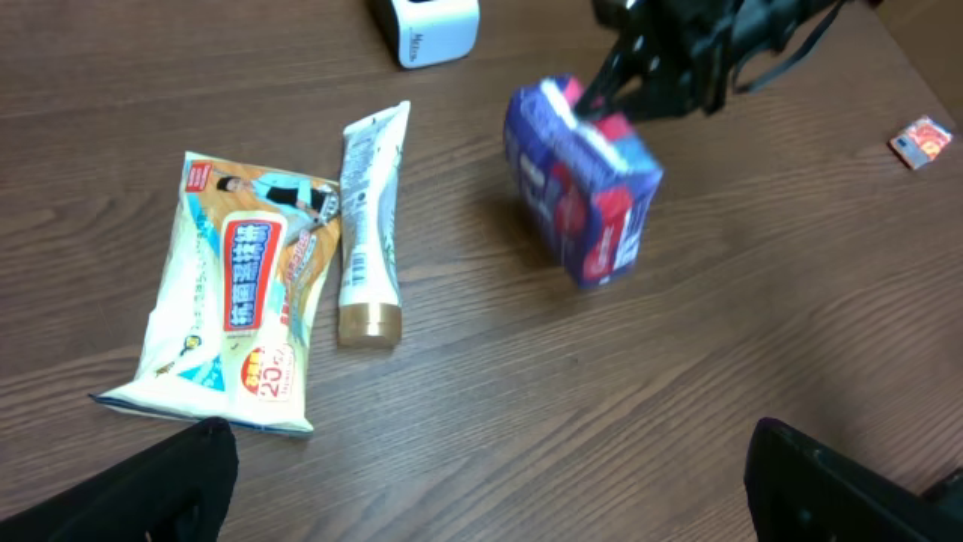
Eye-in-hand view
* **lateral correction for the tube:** left
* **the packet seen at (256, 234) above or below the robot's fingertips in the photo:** above
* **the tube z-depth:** 14 inches
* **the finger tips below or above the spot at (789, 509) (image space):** above
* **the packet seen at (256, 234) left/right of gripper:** left
